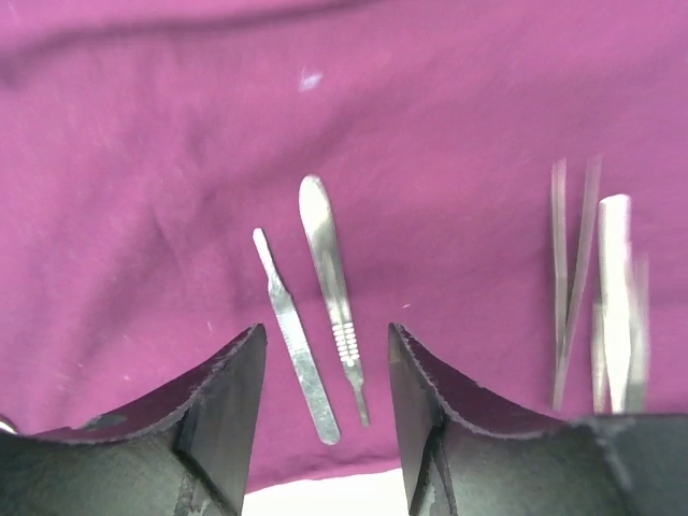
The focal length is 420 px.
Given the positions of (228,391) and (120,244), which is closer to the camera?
(228,391)

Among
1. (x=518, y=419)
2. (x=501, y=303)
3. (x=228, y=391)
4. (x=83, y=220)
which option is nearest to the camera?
(x=518, y=419)

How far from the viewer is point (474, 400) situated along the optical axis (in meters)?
0.08

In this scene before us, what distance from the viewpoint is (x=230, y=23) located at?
0.506 feet

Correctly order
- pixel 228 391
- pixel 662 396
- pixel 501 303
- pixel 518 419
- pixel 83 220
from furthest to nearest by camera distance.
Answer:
1. pixel 662 396
2. pixel 501 303
3. pixel 83 220
4. pixel 228 391
5. pixel 518 419

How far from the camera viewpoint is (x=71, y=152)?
168 mm

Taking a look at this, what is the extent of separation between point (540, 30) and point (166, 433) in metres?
0.18

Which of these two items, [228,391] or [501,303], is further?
[501,303]

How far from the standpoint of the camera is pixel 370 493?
0.25 metres

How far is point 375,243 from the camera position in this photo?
190 millimetres

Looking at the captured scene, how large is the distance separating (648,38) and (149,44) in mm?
194

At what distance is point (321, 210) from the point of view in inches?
7.18

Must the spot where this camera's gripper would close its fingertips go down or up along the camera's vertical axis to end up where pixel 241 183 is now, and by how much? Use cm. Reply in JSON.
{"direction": "up", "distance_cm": 5.7}

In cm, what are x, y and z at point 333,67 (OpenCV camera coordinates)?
(-0.7, -7.5, 16.2)

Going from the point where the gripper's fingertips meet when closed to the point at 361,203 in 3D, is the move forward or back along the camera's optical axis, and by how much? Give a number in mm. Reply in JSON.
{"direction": "forward", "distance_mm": 35}

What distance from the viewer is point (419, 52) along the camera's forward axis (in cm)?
16.2

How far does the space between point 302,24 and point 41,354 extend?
0.19 meters

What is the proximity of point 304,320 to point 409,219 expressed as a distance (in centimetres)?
6.9

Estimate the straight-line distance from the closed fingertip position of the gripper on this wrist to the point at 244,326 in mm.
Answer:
69

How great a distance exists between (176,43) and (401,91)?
0.09m

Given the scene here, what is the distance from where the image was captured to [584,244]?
0.637 ft

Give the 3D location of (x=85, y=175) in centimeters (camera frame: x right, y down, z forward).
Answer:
(-11.0, -3.6, 17.2)

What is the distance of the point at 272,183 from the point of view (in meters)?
0.18

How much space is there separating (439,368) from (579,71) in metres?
0.14

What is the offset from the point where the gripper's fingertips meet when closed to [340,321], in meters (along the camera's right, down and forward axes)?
(0.003, 0.005, 0.054)

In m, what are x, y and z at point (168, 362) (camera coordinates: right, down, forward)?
(-0.090, 0.050, 0.206)

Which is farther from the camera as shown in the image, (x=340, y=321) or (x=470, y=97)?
(x=340, y=321)
